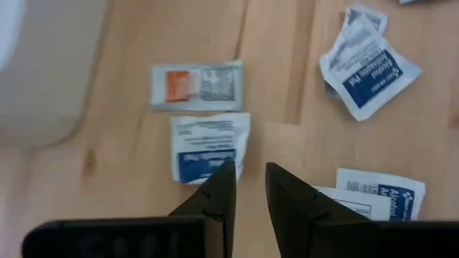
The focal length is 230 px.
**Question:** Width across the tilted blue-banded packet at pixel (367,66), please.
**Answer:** About 50 millimetres

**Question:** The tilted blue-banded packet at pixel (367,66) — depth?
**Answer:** About 145 millimetres

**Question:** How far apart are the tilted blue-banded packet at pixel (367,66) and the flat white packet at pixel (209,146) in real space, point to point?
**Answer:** About 112 millimetres

